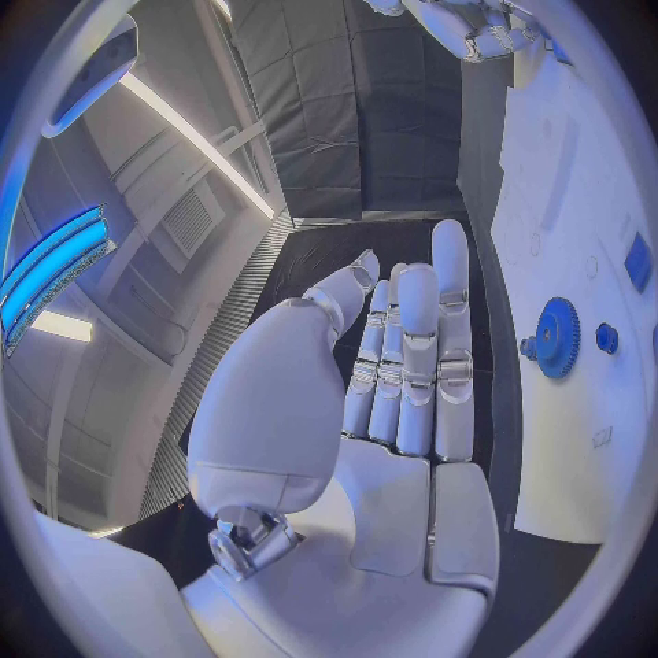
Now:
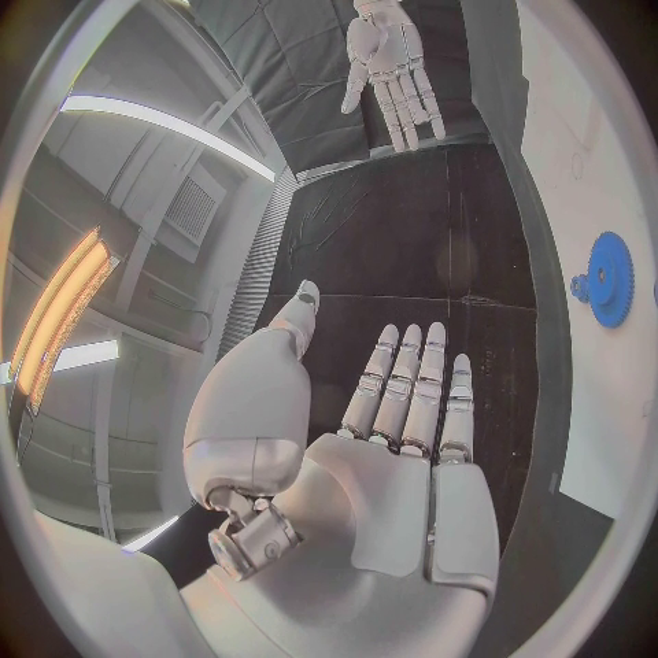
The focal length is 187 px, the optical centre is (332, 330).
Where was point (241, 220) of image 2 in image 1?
[234, 247]
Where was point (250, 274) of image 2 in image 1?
[233, 301]
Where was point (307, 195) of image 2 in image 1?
[300, 240]
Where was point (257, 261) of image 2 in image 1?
[242, 289]
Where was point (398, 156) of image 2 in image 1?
[386, 223]
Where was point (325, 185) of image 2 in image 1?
[317, 236]
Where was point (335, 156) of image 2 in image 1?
[330, 212]
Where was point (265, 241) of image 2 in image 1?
[253, 273]
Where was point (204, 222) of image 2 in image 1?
[198, 238]
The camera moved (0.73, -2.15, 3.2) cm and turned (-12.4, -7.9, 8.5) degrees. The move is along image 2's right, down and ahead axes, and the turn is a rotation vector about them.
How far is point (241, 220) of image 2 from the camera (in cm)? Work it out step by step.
Same point in image 1: (234, 247)
Lens distortion: too large to triangulate
Depth by eye ≈ 155.1 cm
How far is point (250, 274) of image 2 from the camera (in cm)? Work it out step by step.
Same point in image 1: (233, 301)
Lens distortion: too large to triangulate
Depth by eye ≈ 126.2 cm
